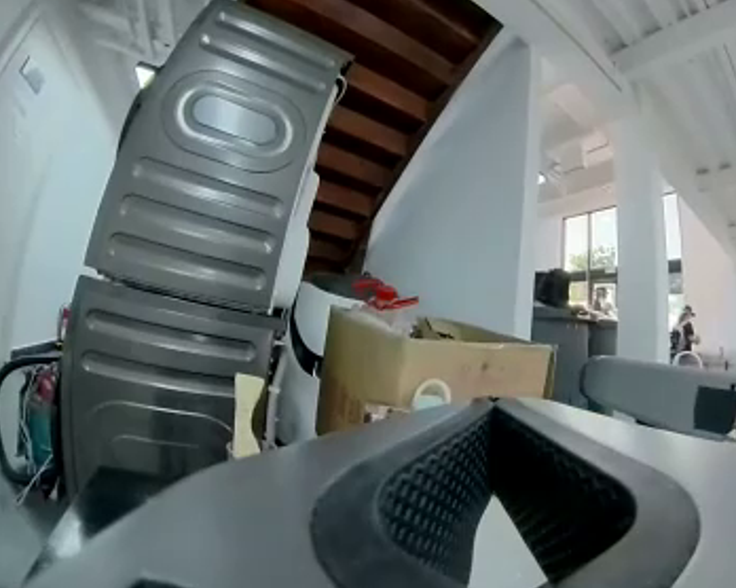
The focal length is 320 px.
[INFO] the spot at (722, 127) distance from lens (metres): 1.26
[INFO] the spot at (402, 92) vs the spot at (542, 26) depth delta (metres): 0.64
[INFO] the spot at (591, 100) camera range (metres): 1.38
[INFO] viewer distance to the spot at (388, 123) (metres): 1.90
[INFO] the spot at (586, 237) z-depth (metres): 3.28
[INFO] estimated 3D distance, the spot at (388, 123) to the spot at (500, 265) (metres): 1.27
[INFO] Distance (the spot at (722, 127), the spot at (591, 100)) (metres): 1.45
